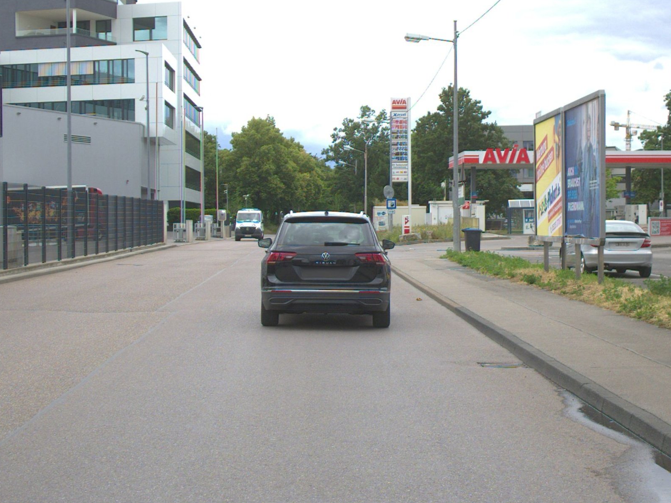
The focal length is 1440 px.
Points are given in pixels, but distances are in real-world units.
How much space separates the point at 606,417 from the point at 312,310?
25.0ft

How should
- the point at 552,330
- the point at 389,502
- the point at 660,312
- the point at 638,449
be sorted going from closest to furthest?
1. the point at 389,502
2. the point at 638,449
3. the point at 552,330
4. the point at 660,312

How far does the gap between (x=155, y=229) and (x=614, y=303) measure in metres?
41.8

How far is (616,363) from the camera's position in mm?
14276

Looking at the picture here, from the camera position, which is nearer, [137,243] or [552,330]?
[552,330]

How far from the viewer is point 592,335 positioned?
1759cm

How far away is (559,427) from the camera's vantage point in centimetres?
1089

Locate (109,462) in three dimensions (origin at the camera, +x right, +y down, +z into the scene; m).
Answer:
(-1.40, 1.30, 8.96)

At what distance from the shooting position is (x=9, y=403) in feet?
38.0

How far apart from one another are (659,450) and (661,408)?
3.99 feet

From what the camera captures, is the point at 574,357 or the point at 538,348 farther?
the point at 538,348

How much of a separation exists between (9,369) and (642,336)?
7.61 meters

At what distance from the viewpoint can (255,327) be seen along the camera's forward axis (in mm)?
20155

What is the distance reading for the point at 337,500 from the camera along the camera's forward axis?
25.7 feet

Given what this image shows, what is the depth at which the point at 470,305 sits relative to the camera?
77.7 ft

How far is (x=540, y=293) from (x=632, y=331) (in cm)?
862

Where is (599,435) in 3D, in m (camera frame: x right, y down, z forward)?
(1.93, 1.34, 10.57)

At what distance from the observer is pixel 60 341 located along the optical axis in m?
17.3

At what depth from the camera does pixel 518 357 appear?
1635cm

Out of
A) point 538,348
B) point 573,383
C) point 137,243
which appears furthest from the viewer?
point 137,243

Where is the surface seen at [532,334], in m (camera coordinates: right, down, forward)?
(2.43, 1.01, 17.82)

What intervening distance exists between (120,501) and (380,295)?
1140cm

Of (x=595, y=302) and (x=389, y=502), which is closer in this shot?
(x=389, y=502)
